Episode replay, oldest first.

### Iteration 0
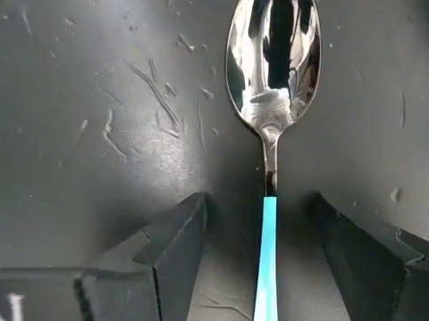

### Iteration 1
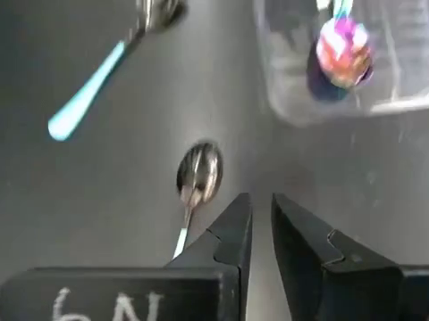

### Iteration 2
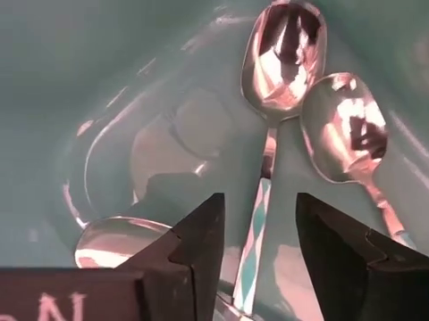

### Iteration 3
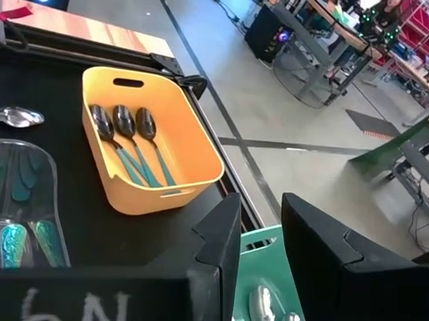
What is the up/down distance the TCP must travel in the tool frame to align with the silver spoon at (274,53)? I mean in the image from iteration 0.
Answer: Up: 5.4 cm.
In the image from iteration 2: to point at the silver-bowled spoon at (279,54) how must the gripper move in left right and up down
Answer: Right: 0.7 cm, then up: 5.3 cm.
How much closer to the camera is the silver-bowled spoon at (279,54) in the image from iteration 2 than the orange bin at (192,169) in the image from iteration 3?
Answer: 30.5 cm.
